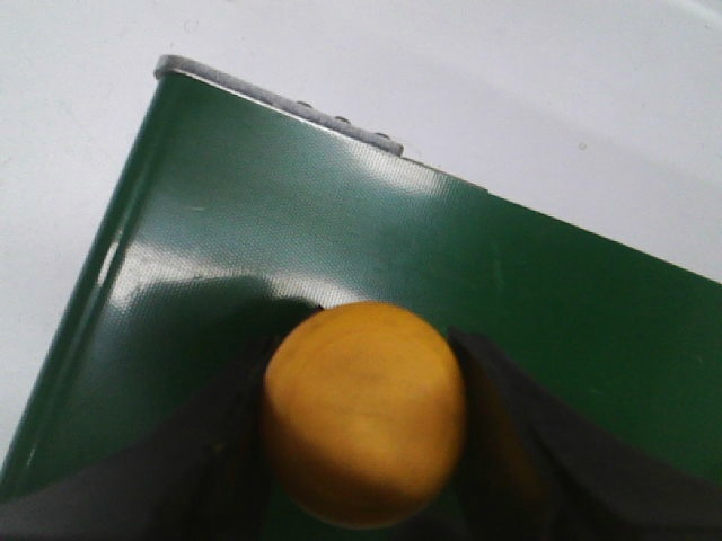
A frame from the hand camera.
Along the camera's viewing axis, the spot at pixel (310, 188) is seventeen centimetres out.
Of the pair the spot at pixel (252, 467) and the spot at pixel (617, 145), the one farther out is the spot at pixel (617, 145).
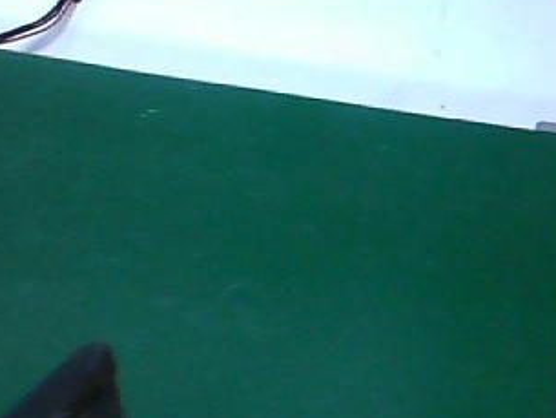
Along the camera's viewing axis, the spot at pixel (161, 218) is thirty-two centimetres out.
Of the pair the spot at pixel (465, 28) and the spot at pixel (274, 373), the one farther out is the spot at pixel (465, 28).
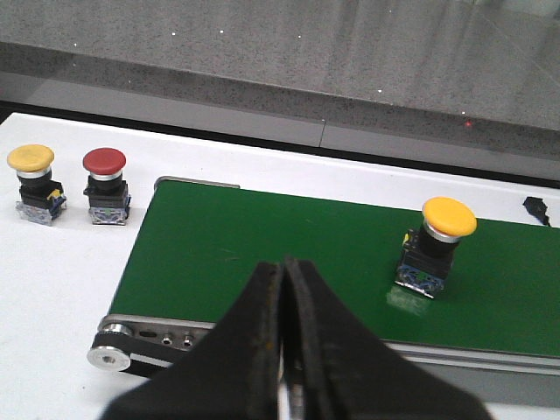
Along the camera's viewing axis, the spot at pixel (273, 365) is seven centimetres out.
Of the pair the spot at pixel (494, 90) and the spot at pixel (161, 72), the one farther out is the spot at pixel (494, 90).
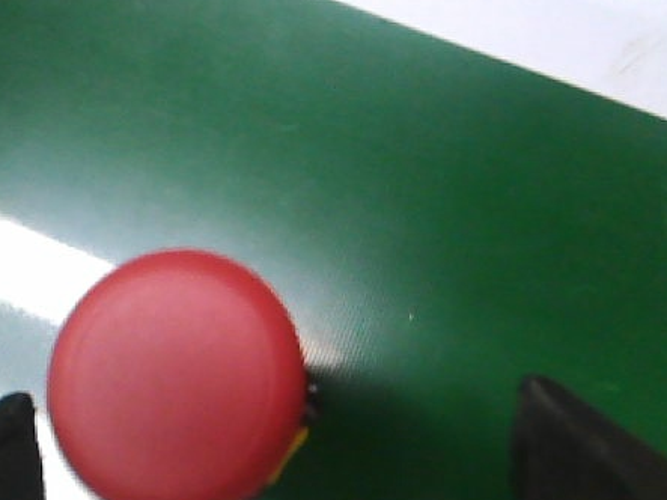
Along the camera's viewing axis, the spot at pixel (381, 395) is eighteen centimetres out.
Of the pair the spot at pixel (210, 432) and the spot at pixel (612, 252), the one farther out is the spot at pixel (612, 252).
